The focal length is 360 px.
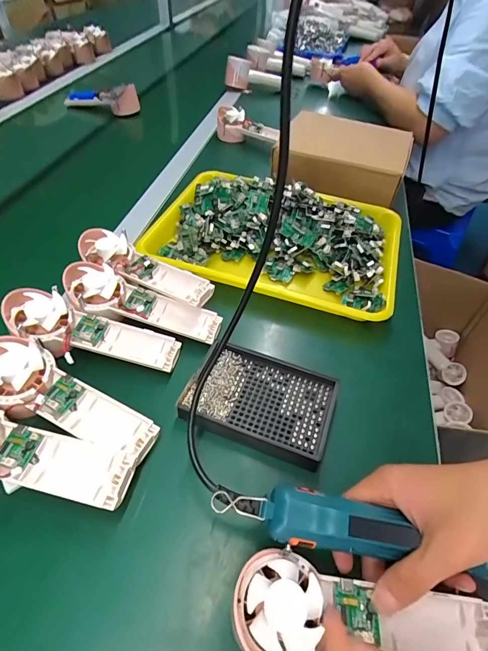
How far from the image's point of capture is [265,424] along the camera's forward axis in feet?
1.116

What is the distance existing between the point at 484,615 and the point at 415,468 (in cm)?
9.7

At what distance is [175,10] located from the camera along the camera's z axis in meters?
1.740

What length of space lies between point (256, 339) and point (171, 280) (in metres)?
0.124

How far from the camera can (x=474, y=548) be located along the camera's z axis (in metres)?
0.227

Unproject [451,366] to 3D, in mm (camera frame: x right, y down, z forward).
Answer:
(582, 115, 1025)

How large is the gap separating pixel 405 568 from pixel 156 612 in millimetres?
176

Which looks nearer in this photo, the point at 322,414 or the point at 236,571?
the point at 236,571

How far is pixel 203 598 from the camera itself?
262 mm

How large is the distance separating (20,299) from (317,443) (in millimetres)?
325

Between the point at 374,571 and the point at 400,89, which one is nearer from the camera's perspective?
the point at 374,571

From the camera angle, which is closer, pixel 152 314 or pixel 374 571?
pixel 374 571

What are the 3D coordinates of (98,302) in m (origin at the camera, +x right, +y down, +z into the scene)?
(-0.161, -0.026, 0.405)

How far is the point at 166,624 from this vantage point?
0.842 ft

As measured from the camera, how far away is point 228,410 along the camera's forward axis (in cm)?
34.6

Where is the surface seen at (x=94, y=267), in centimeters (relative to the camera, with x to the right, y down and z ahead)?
(-17.1, -6.6, 41.7)

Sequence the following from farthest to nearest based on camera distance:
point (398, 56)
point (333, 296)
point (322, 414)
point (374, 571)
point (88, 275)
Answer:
1. point (398, 56)
2. point (333, 296)
3. point (88, 275)
4. point (322, 414)
5. point (374, 571)

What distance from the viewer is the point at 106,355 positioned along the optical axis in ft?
1.214

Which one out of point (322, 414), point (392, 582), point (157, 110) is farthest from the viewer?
point (157, 110)

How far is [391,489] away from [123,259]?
375mm

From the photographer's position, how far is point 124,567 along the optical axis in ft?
0.917

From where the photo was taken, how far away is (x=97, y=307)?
0.394 m

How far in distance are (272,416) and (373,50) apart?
107.8 cm
